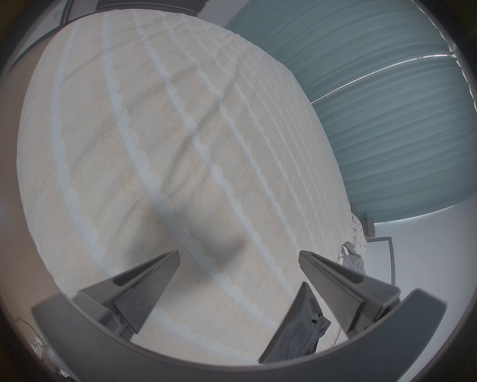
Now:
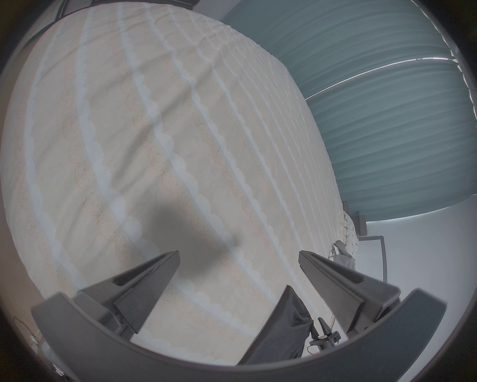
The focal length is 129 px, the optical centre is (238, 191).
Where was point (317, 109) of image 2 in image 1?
[323, 112]
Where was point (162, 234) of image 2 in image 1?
[205, 234]
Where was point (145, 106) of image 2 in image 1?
[182, 117]
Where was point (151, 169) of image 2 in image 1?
[194, 176]
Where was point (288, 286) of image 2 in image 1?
[304, 283]
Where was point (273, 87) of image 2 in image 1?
[284, 94]
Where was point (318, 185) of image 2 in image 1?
[327, 188]
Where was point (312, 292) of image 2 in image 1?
hidden
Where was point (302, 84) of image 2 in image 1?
[307, 88]
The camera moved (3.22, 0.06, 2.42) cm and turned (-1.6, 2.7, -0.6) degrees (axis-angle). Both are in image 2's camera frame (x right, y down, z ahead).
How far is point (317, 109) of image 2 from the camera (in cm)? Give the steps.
Match in image 1: (323, 112)
Lens distortion: too large to triangulate
Estimated depth ~ 108.7 cm
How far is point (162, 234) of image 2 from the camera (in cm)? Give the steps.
Match in image 1: (205, 234)
Lens distortion: too large to triangulate
Estimated depth ~ 11.4 cm
